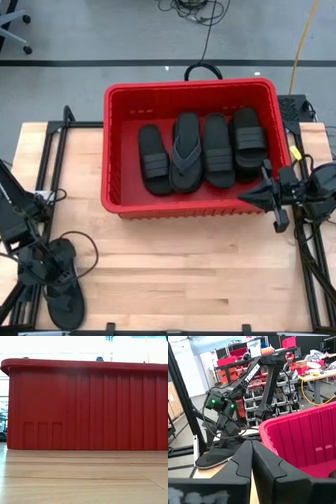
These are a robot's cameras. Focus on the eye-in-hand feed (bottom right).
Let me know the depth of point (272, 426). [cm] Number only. 46.6
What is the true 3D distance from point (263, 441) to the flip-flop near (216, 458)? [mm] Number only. 327
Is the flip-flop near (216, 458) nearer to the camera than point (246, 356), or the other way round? flip-flop near (216, 458)
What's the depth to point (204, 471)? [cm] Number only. 62.1
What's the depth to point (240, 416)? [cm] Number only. 279.6
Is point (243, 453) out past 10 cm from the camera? no
